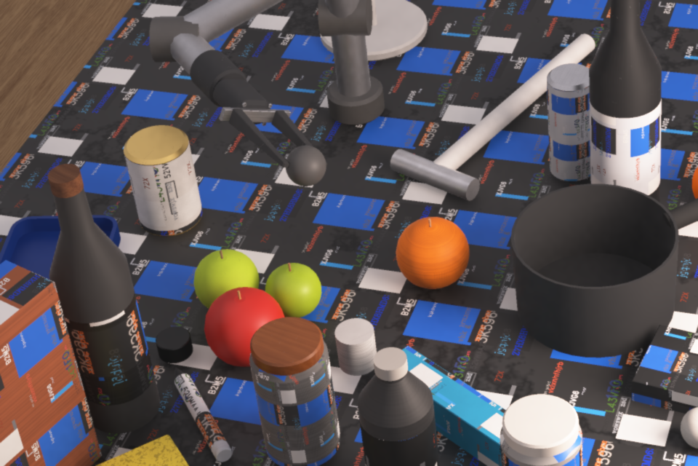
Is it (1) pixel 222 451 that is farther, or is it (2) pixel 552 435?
(1) pixel 222 451

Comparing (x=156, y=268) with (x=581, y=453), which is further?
(x=156, y=268)

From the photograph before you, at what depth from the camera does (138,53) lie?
2.30 m

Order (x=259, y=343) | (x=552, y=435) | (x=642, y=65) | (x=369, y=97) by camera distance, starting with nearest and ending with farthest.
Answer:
(x=552, y=435), (x=259, y=343), (x=642, y=65), (x=369, y=97)

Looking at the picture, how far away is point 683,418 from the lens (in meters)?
1.64

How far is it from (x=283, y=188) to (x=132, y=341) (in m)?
0.41

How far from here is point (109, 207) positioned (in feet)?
6.71

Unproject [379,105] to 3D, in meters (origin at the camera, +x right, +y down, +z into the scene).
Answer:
(0.037, -0.156, 2.120)

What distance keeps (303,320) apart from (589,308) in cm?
29.4

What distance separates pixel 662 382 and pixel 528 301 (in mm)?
165

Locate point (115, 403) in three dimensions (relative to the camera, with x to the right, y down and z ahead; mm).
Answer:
(-232, 170, 1721)

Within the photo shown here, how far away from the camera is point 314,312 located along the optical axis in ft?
6.11

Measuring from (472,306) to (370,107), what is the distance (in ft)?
1.21

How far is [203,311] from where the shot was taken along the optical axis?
1881 millimetres

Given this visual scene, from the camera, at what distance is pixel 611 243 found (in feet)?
6.14

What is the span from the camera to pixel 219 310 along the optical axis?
1768 mm

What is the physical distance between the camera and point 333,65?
7.322ft
